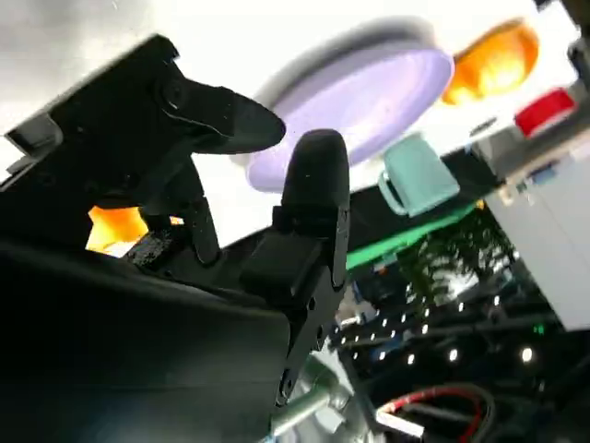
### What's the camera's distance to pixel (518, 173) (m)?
The depth is 2.10 meters.

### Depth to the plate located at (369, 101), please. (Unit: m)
It's about 0.33 meters away.

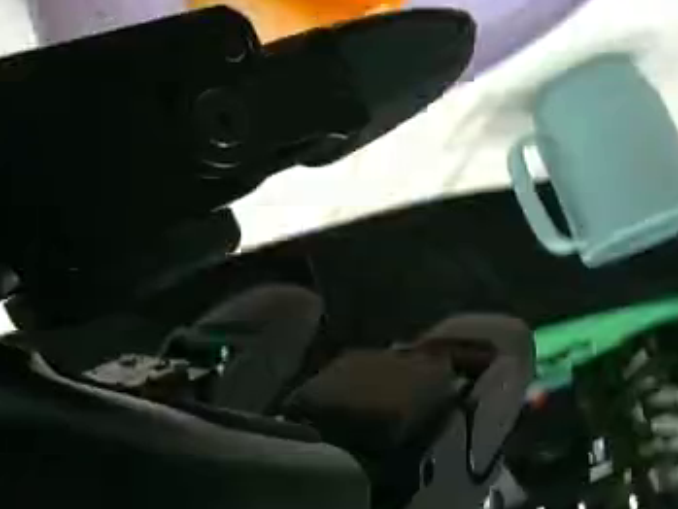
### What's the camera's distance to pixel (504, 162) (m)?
The depth is 0.52 meters.

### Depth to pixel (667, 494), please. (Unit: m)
It's about 4.16 meters away.

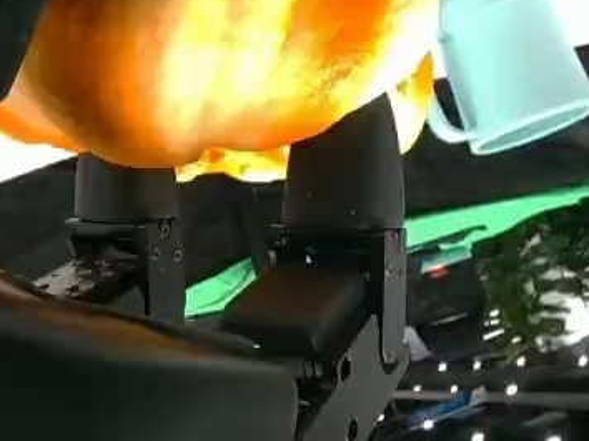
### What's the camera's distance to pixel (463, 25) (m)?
The depth is 0.38 meters.

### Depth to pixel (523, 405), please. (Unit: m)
It's about 4.42 meters away.

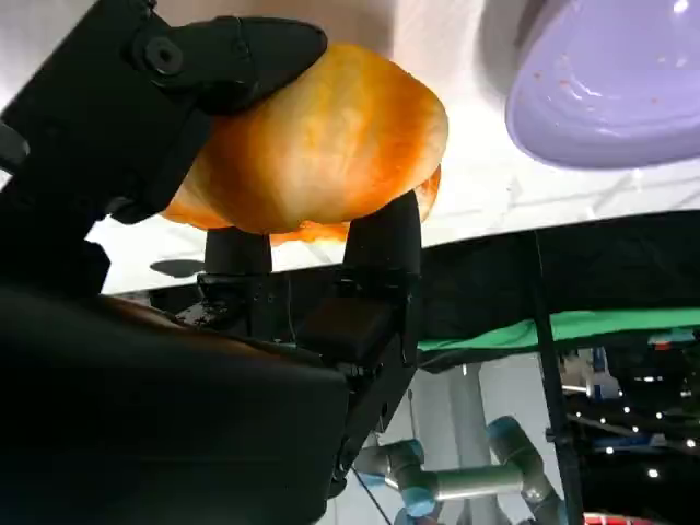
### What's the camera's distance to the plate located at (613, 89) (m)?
The depth is 0.20 meters.

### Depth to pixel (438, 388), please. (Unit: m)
It's about 1.50 meters away.

